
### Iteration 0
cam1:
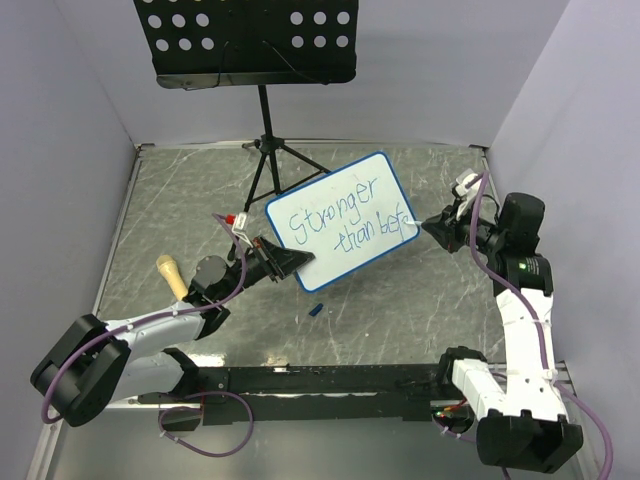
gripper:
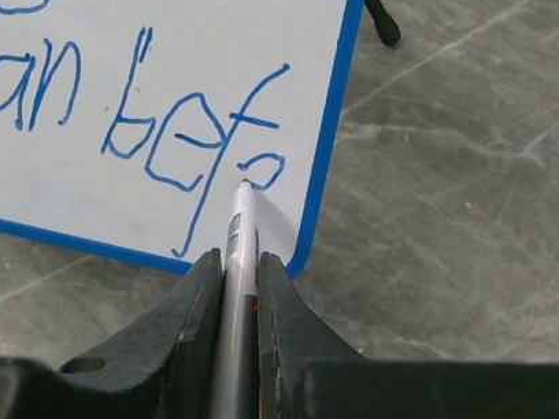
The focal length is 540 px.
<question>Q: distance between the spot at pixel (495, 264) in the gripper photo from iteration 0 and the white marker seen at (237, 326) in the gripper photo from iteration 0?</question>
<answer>36.7 centimeters.</answer>

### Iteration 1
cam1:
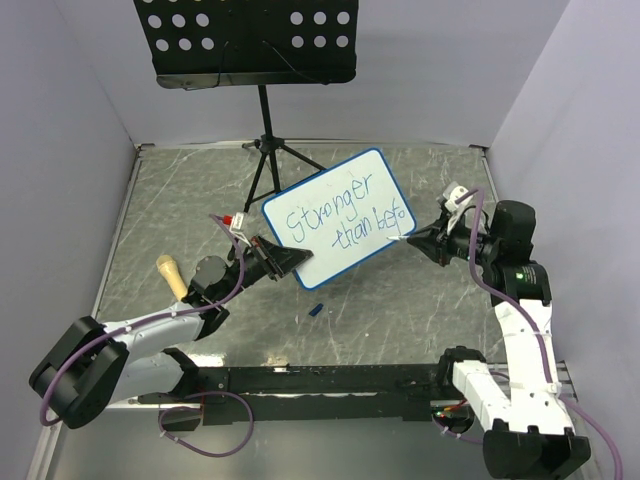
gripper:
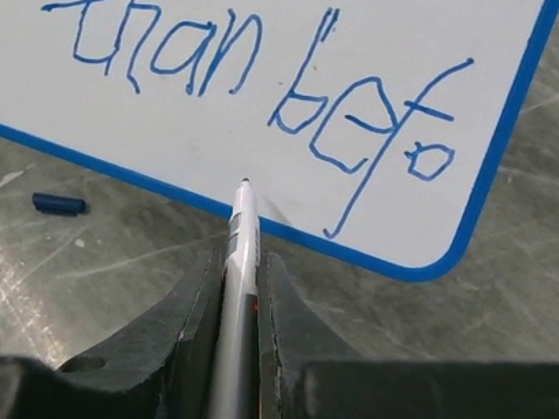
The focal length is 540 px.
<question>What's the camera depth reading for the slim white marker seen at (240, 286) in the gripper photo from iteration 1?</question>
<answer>13.2 centimeters.</answer>
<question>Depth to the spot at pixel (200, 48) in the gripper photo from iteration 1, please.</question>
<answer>21.8 centimeters.</answer>

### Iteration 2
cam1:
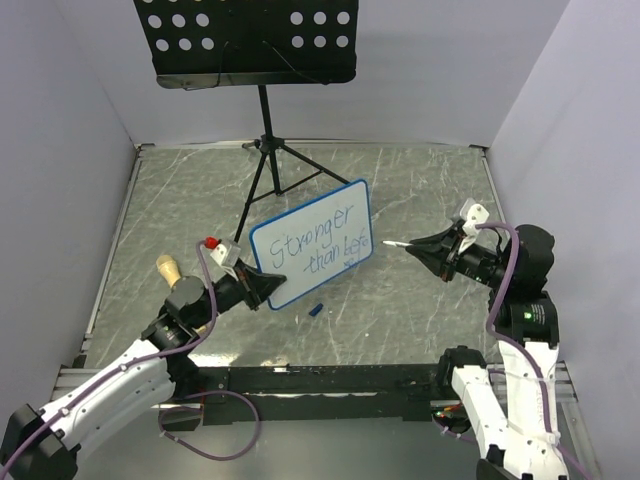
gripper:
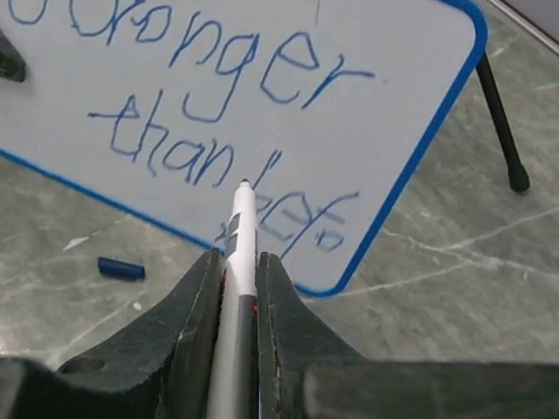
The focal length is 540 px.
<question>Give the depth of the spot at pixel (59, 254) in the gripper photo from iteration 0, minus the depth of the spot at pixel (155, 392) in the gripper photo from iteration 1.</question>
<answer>35.6 centimeters.</answer>
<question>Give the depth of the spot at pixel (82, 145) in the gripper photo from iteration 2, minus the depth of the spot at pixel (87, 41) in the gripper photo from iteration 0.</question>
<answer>15.8 centimeters.</answer>
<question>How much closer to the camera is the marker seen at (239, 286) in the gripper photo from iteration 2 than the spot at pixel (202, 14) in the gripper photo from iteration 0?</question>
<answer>6.4 centimeters.</answer>
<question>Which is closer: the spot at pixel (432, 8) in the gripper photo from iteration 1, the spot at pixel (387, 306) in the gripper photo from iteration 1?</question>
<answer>The spot at pixel (432, 8) in the gripper photo from iteration 1.</answer>
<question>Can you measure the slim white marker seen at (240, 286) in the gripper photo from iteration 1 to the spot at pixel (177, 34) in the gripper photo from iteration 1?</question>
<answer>13.0 centimeters.</answer>
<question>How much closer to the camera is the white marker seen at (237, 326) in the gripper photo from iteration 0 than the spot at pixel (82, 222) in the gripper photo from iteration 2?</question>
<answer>38.6 centimeters.</answer>
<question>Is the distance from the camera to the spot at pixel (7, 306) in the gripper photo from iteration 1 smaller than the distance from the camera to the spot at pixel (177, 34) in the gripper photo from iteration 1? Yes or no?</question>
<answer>No.</answer>
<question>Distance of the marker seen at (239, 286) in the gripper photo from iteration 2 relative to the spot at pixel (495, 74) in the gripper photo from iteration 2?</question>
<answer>60.7 centimeters.</answer>
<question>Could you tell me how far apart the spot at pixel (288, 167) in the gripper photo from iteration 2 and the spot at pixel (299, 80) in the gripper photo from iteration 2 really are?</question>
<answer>5.7 centimeters.</answer>
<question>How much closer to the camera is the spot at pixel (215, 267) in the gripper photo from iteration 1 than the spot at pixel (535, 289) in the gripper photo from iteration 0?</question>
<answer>29.3 centimeters.</answer>
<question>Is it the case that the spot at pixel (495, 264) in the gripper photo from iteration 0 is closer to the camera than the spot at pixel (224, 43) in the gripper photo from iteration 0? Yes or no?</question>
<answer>No.</answer>
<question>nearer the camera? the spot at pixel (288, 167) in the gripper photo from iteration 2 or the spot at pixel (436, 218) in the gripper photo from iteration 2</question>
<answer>The spot at pixel (288, 167) in the gripper photo from iteration 2.</answer>
